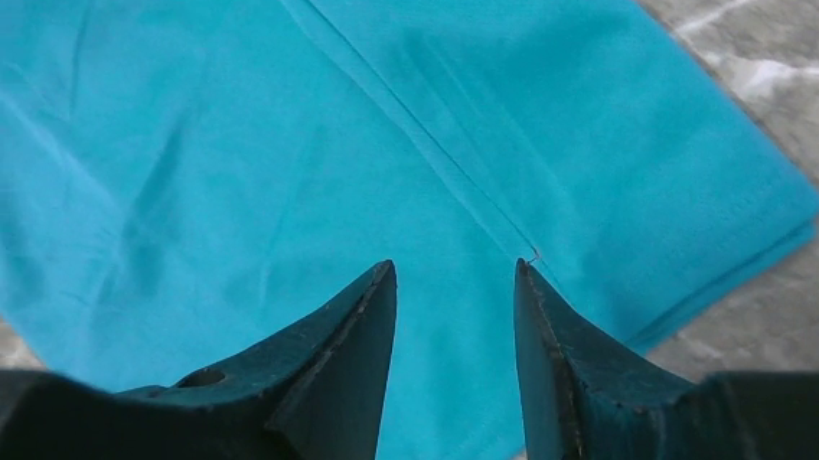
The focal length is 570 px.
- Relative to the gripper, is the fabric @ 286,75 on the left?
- yes
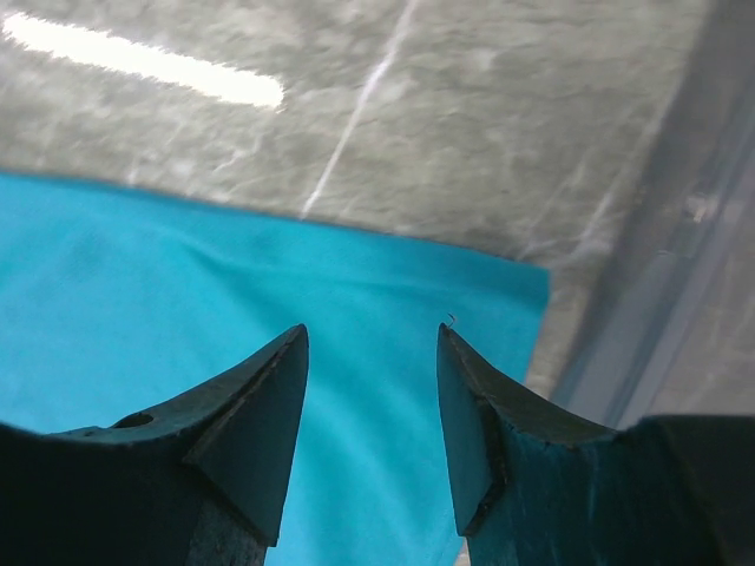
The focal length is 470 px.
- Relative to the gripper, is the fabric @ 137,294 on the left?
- yes
